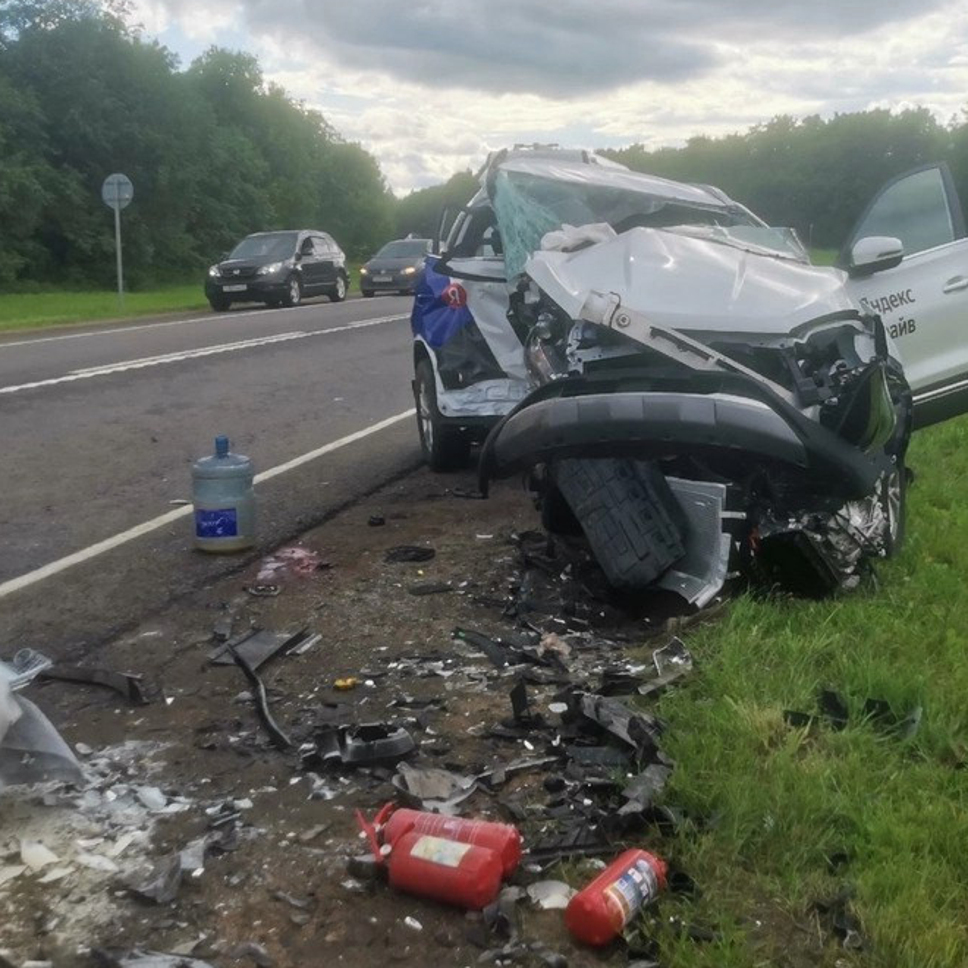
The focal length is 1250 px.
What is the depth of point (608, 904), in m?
2.756
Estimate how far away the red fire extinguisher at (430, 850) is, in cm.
286.7
